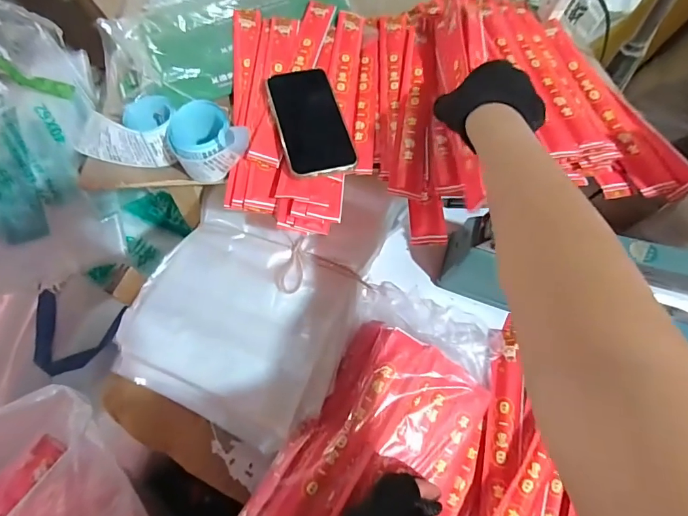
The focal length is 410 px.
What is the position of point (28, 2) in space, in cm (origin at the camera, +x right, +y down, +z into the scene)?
(-111.9, -90.6, 135.9)

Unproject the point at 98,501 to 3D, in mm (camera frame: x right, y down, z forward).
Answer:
(-214, 212, 339)

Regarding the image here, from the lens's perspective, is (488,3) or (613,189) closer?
(613,189)

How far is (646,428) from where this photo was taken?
0.642 ft

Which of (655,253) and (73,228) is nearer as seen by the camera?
(655,253)

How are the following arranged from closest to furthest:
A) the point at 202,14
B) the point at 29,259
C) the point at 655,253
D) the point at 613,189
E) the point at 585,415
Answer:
1. the point at 585,415
2. the point at 655,253
3. the point at 613,189
4. the point at 202,14
5. the point at 29,259

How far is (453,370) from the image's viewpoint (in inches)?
17.64

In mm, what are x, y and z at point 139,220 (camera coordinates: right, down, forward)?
(-364, -67, 697)

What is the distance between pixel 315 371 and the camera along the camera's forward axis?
42.9 cm

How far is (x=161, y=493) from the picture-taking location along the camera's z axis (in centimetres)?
61.2

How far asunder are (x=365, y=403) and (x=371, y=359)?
0.148 feet

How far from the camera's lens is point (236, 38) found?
19.84 inches

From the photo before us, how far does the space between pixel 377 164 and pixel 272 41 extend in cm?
21.2

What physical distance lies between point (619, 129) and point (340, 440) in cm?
45.9

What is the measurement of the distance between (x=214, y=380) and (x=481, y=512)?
0.304 meters

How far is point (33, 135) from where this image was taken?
0.660 metres

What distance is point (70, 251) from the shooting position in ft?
2.127

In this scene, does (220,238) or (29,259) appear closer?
(220,238)

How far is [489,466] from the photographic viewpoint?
0.444 m

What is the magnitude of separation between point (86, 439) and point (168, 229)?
0.456 m

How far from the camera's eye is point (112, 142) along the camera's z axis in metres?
0.427

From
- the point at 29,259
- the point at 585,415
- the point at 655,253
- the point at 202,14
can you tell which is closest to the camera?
the point at 585,415

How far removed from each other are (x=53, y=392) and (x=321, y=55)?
17.99 inches
